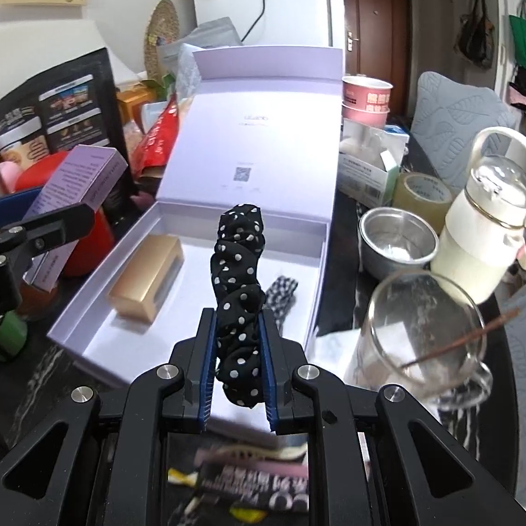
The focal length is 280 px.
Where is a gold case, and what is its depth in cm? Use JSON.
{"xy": [147, 278], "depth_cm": 27.8}
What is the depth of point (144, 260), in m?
0.30
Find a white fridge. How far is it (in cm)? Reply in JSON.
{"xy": [290, 20], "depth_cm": 69.4}
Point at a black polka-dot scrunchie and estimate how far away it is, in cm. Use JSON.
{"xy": [239, 278], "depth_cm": 12.7}
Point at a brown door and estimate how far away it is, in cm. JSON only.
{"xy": [375, 20], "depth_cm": 236.6}
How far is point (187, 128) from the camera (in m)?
0.38
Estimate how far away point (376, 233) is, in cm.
31.6
